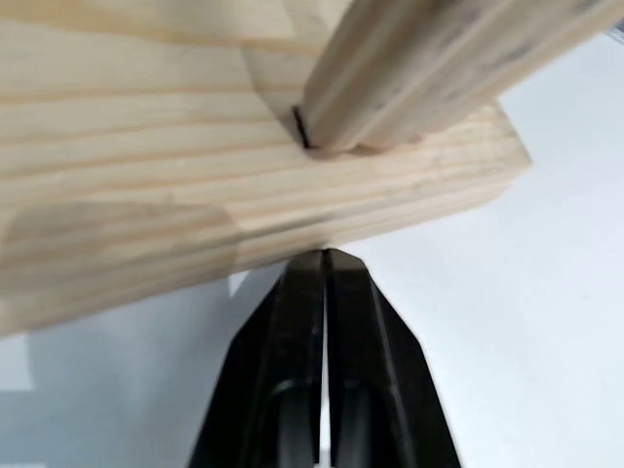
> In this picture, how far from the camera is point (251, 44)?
9.2 centimetres
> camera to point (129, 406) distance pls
7.4 centimetres
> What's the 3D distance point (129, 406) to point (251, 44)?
10.8 centimetres
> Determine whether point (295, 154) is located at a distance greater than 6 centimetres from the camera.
yes
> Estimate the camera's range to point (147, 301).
8.0 centimetres
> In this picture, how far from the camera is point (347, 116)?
7.2 centimetres
